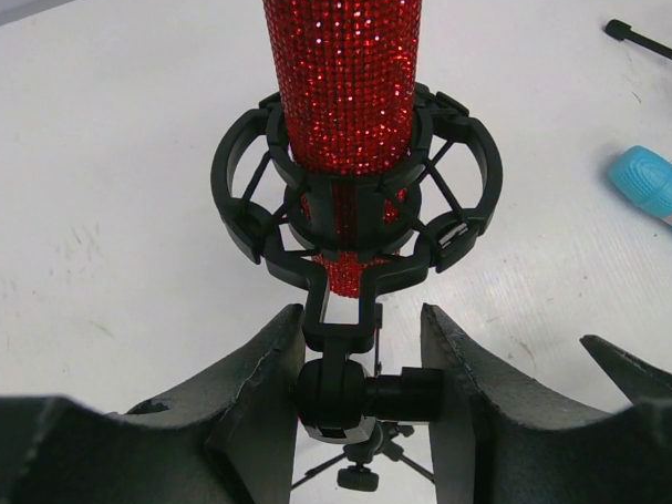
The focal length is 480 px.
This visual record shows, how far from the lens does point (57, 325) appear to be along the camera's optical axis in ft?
1.502

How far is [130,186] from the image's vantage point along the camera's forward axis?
0.466 m

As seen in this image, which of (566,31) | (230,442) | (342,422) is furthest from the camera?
(566,31)

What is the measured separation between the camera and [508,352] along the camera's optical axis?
1.387ft

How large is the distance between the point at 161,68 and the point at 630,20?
0.460 metres

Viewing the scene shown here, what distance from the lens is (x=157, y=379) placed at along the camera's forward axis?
17.53 inches

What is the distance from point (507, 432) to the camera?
5.8 centimetres

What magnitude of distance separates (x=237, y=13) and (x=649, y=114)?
0.410 metres

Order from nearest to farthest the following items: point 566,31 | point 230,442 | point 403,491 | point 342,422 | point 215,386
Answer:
point 230,442 → point 215,386 → point 342,422 → point 403,491 → point 566,31

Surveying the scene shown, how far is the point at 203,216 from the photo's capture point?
0.458 metres

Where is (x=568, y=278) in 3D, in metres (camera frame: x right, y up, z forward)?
(0.214, -0.024, 0.425)

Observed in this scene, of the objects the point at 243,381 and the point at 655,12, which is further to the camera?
the point at 655,12

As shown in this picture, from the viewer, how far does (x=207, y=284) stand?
45.1 cm

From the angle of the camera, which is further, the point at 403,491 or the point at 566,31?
the point at 566,31

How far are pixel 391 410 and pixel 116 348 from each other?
0.400 m

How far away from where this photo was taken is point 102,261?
0.461m

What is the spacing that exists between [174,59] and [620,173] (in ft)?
1.407

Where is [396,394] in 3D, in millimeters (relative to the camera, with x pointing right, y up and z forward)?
(15, -34, 115)

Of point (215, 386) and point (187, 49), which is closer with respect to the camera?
point (215, 386)

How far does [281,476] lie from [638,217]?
1.462 ft

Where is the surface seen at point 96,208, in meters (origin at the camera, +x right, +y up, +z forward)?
(-0.223, 0.040, 0.467)

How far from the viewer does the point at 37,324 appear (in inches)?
18.09
